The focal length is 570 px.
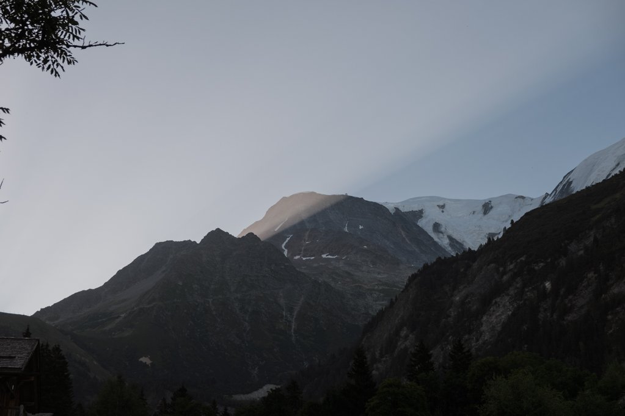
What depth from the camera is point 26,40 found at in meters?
17.4

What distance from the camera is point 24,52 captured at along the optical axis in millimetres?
17375

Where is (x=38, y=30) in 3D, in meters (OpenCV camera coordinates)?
(-8.46, -5.49, 17.53)

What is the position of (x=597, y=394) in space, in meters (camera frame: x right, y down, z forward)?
(38.92, 25.46, 77.38)

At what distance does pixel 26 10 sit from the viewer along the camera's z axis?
17.1 meters

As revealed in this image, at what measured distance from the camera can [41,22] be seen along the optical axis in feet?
57.2

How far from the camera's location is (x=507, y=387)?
72000mm

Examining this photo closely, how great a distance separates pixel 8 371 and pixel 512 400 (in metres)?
61.1

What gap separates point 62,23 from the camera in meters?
17.5

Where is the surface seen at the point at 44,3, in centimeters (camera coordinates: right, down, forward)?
(-814, -623, 1725)

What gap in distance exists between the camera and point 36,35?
57.6 feet

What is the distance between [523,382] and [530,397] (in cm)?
238

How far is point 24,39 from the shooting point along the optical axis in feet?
57.1

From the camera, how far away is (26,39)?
17.4 m

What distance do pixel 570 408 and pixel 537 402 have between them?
5.15 m

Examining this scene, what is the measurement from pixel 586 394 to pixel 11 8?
80577 millimetres
